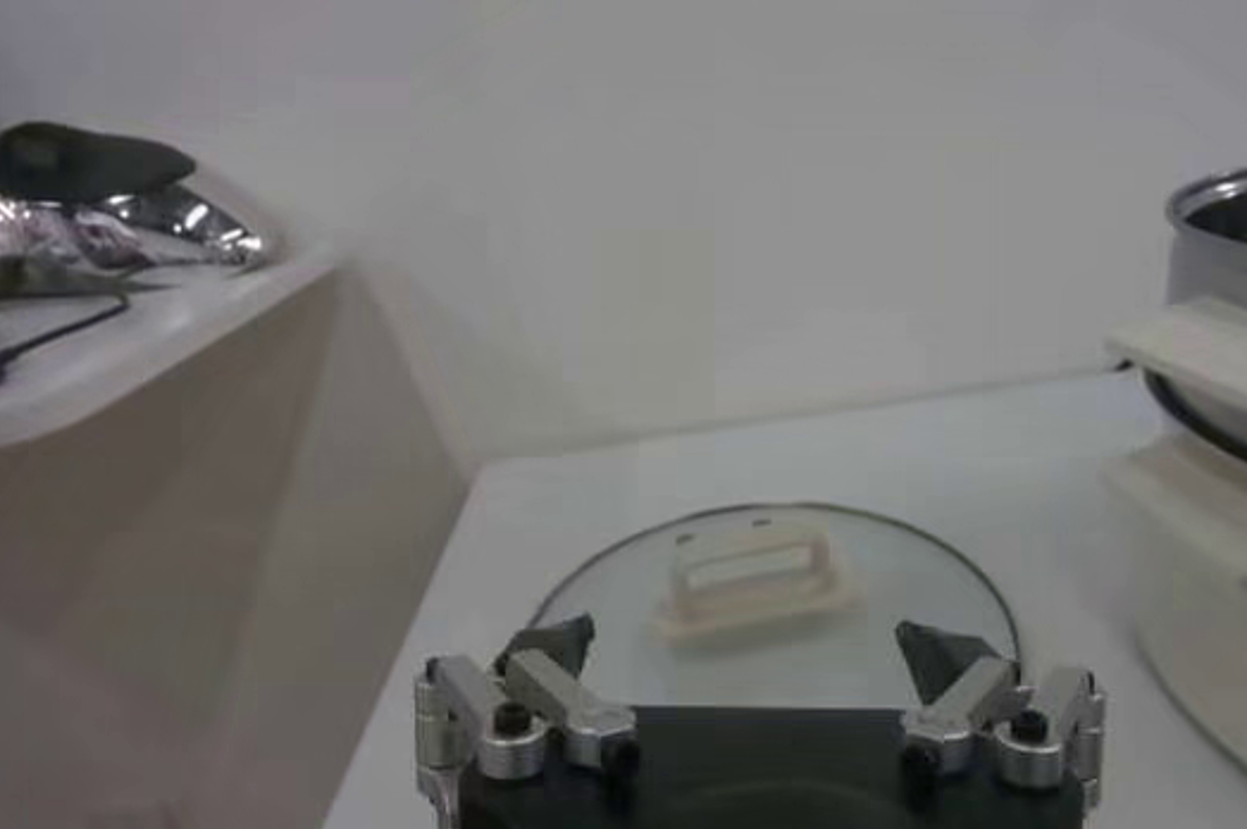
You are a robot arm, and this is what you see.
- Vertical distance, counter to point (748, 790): 20.9 centimeters
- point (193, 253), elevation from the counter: 22.2 centimeters
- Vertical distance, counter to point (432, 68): 31.6 centimeters
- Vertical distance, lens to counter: 30.8 centimeters
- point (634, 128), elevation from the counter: 25.6 centimeters
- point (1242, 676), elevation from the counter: 5.5 centimeters
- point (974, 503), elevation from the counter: 0.0 centimeters
